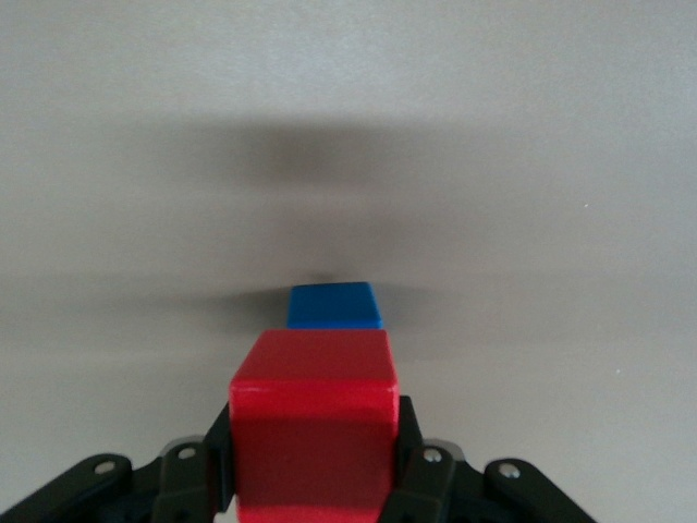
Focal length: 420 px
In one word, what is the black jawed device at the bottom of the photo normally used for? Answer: Gripping
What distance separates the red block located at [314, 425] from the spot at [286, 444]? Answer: About 1.0 centimetres.
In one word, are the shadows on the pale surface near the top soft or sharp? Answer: Soft
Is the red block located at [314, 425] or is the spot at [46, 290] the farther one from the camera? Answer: The spot at [46, 290].
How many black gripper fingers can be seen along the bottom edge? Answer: There are two black gripper fingers.
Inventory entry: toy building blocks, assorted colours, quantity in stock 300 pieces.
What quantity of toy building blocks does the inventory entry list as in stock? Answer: The entry lists 300 pieces in stock.
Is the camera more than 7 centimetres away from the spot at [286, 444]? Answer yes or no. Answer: Yes.
